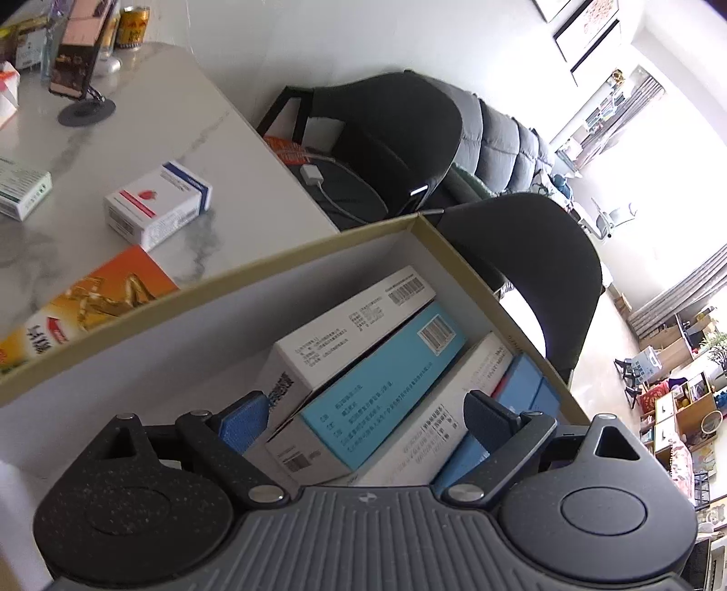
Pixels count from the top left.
Input: Horizontally in the image, is the teal box near (357,413) on the left or the right of the cardboard box near (150,208)?
Output: right
Input: Is the width of the teal box near (357,413) shorter than 0.021 m? (Y/N)
Output: N
Input: Looking at the picture, is the teal box near (357,413) down or up from the cardboard box near (150,208)? Just say which.
Output: down
